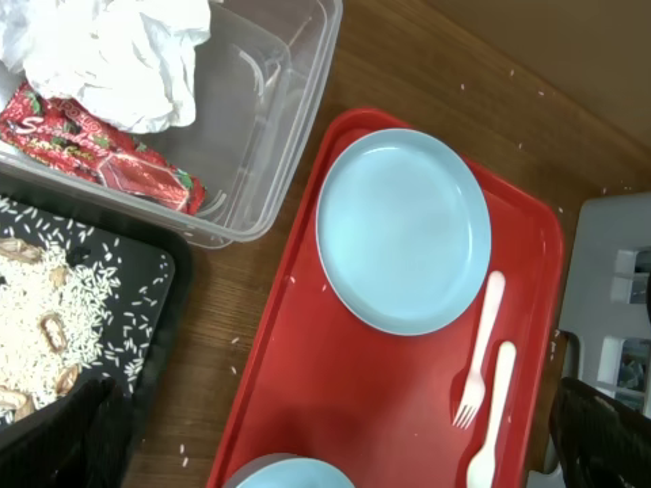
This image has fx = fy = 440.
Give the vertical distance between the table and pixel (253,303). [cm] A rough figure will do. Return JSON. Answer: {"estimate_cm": 0}
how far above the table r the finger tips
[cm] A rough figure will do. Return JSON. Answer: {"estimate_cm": 26}
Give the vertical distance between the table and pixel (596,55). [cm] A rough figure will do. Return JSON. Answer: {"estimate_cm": 6}
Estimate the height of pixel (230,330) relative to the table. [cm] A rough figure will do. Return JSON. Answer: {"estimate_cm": 0}
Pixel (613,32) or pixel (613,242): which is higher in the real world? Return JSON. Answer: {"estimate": "pixel (613,32)"}
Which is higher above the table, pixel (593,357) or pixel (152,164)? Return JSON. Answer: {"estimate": "pixel (593,357)"}
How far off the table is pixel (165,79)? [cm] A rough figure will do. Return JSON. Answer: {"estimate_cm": 3}
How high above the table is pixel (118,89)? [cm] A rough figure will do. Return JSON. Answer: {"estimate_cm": 4}
